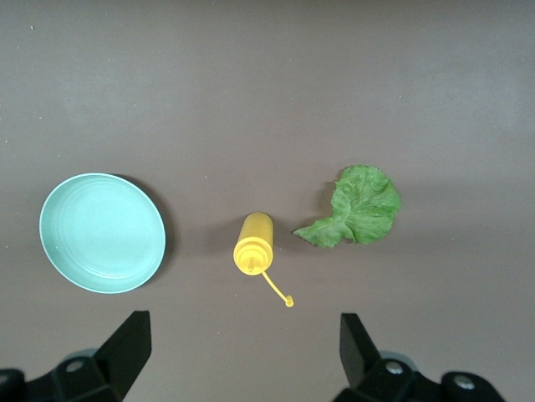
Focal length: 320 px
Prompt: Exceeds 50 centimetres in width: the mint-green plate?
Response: nope

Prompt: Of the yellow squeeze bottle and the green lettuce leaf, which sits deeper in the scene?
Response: green lettuce leaf

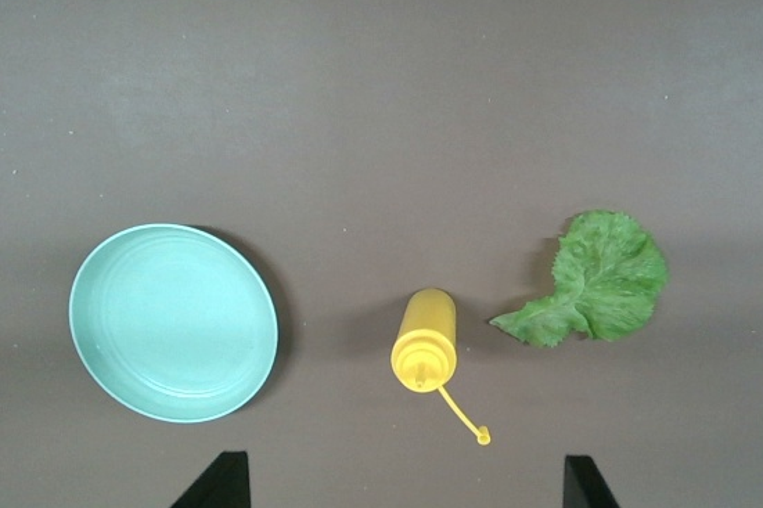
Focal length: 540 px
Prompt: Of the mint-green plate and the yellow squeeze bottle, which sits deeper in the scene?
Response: mint-green plate

